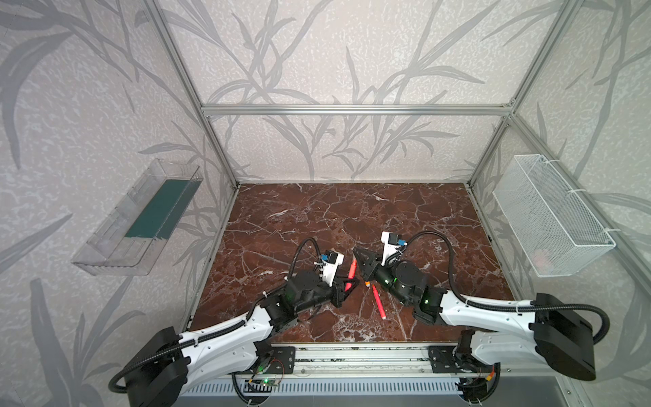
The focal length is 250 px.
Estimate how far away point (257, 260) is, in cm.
97.1
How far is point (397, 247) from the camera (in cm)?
67.5
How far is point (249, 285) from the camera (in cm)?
90.7
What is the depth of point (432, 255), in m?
0.98
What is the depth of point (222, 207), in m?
1.18
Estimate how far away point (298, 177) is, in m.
1.26
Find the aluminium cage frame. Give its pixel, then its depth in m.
(232, 177), 1.226 m
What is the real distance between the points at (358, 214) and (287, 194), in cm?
35.9
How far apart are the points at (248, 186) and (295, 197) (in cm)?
24.9
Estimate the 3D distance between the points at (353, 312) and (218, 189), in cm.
80.6
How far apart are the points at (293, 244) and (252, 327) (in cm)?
49.2
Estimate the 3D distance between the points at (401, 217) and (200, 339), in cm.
84.9
